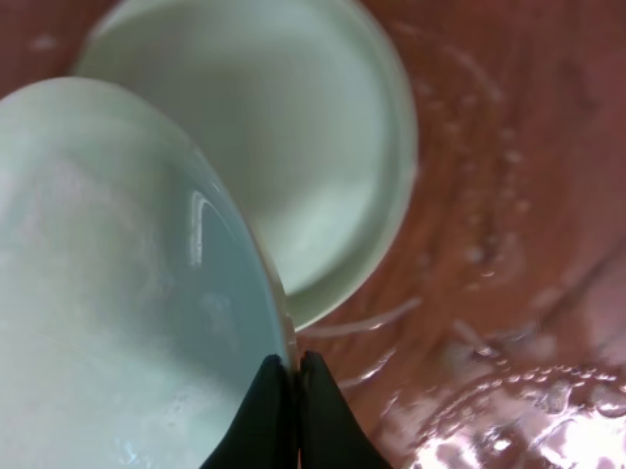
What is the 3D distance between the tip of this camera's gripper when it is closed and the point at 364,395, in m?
0.13

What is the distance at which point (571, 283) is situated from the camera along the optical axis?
0.638ft

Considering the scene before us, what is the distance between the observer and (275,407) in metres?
0.07

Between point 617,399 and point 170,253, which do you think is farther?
point 617,399

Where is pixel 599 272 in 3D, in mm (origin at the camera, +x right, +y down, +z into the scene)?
(124, 17, 192)

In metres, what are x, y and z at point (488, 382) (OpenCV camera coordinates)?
(0.081, 0.069, 0.204)

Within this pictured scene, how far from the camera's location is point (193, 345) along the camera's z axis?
96mm

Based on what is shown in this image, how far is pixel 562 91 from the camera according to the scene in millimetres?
191

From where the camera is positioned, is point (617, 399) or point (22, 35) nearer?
point (617, 399)

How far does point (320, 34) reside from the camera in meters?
0.21

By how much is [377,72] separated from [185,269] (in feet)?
0.49

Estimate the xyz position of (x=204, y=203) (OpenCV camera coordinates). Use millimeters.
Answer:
(-25, -7, 94)

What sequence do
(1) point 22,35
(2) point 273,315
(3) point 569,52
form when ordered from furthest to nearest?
(1) point 22,35 → (3) point 569,52 → (2) point 273,315

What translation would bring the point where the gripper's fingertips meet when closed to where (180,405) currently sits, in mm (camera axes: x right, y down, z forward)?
(-24, 6, 2)

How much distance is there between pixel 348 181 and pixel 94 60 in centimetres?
15.4

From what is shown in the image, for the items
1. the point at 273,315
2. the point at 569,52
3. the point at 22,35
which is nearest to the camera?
the point at 273,315

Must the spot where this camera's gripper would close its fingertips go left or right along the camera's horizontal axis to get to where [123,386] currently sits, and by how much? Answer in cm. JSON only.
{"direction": "left", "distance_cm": 3.8}

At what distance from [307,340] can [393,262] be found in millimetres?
60

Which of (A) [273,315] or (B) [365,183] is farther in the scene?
(B) [365,183]

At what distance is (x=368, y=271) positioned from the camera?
8.19 inches

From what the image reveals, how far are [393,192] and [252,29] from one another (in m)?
0.11

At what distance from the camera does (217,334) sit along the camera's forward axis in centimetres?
9.4

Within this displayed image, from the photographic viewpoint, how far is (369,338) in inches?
8.38

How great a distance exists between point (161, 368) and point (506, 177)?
16.8 centimetres

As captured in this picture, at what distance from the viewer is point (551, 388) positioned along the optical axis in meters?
0.20

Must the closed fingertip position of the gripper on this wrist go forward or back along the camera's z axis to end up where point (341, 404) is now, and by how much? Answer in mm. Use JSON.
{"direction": "back", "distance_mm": 24}

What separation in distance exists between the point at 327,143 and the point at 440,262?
79mm
